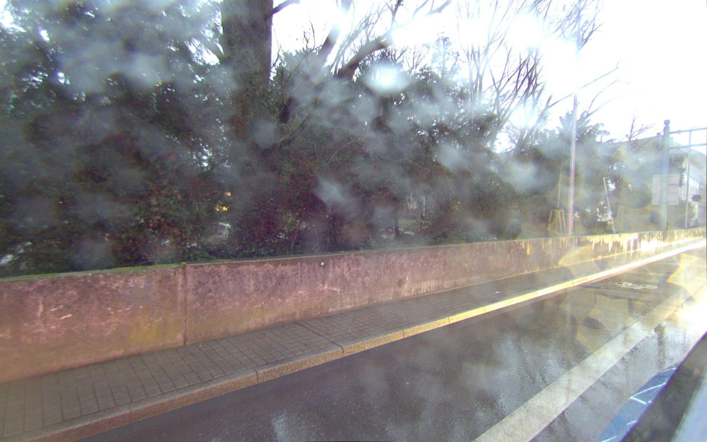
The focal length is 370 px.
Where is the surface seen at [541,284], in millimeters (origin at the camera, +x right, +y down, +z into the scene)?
(4083, 1375, 7761)

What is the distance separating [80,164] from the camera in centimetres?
483

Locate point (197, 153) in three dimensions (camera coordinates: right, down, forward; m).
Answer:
(-2.36, -0.96, 5.73)

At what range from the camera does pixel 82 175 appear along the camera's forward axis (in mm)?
4749

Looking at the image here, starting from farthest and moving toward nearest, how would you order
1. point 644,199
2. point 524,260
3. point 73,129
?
point 644,199, point 524,260, point 73,129

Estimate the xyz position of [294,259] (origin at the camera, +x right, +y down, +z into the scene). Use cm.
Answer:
(-96, 73, 648)

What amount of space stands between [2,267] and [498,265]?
27.2ft

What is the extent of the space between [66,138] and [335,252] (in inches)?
183

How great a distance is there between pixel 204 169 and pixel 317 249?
2.53m

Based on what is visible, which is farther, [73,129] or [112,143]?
[73,129]

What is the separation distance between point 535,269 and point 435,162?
379 centimetres

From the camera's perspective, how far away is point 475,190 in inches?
380

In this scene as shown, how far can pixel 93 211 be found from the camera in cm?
501

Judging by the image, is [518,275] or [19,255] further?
[518,275]

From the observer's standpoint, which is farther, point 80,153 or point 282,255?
point 282,255

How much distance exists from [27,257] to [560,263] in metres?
11.7

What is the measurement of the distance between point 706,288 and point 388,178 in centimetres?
745

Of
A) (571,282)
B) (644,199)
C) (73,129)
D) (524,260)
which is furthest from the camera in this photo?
(644,199)

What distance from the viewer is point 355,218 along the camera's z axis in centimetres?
692

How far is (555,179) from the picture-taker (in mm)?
20067

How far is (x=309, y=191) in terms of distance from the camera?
23.2 feet

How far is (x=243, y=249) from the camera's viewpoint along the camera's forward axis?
603 centimetres

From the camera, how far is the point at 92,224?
188 inches
